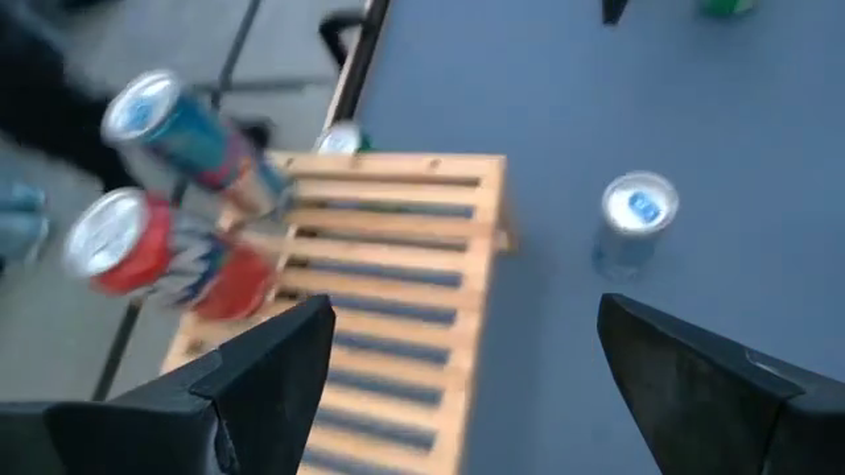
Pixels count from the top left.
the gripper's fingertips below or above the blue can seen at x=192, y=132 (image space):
below
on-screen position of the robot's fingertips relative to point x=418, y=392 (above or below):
above
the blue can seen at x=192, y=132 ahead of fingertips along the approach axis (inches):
7
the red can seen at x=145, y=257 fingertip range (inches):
8
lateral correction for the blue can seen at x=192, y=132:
left
